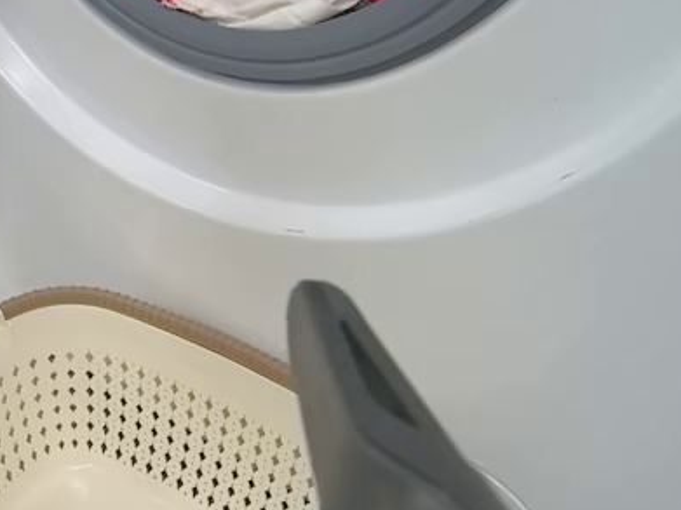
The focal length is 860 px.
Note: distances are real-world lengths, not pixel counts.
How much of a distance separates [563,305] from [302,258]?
0.126 metres

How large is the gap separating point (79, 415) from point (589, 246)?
0.357 m

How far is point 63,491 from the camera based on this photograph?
58.2 cm

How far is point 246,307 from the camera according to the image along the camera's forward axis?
0.504 meters

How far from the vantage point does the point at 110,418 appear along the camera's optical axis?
0.581 meters

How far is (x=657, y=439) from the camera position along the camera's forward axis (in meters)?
0.425

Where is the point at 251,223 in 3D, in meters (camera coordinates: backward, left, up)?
(-0.470, 0.049, 0.017)

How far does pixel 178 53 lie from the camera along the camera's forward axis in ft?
1.477

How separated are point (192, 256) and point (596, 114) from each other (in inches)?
9.14

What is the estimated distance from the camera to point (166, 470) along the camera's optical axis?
1.929 ft

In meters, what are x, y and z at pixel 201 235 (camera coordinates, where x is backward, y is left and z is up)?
(-0.490, 0.080, 0.011)

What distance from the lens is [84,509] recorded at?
0.575 metres

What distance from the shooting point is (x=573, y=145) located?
38.2 cm

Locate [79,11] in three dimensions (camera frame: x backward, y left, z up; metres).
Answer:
(-0.470, 0.147, 0.141)

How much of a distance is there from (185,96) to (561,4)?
0.196 metres

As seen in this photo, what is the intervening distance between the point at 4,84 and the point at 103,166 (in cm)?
8.5

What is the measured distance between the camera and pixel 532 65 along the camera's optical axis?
377 millimetres
